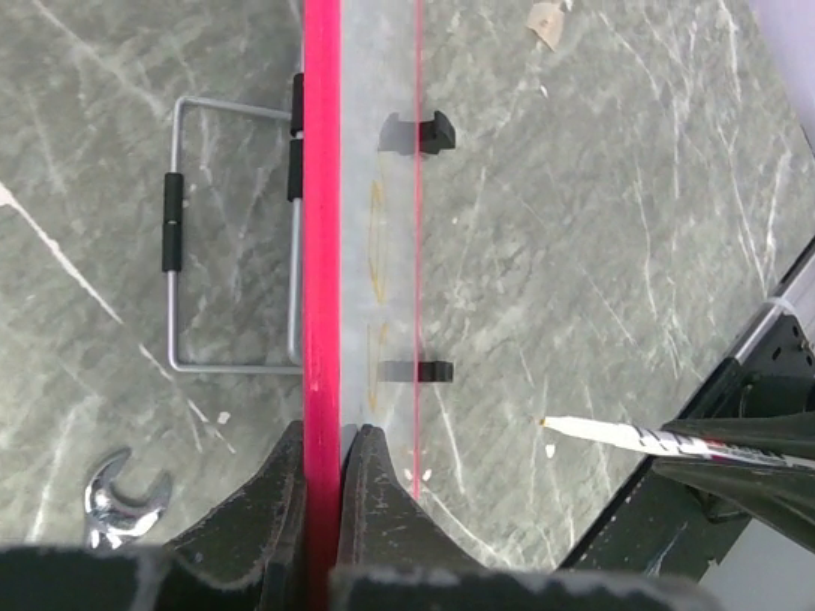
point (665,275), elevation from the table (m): 0.00
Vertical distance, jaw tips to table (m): 0.23
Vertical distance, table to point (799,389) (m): 0.06
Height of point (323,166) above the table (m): 0.27
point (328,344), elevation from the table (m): 0.27
